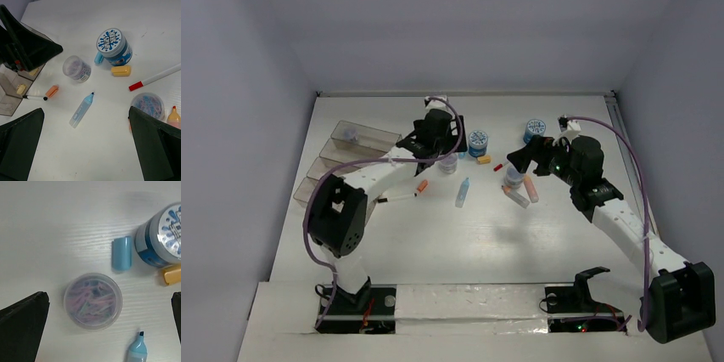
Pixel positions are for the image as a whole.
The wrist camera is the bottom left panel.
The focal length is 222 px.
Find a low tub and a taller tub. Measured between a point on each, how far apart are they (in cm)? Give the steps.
Low tub: at (92, 301), depth ≈ 21.9 cm
Taller tub: at (176, 235), depth ≈ 22.9 cm
Difference in the image plane ≈ 10.8 cm
Depth difference = 22.9 − 21.9 = 1.0 cm
Straight-line distance = √(difference in the image plane² + depth difference²) = √(10.8² + 1.0²) = 10.8 cm
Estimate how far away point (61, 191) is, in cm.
27.3
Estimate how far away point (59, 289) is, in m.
0.264
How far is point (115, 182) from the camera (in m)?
0.291
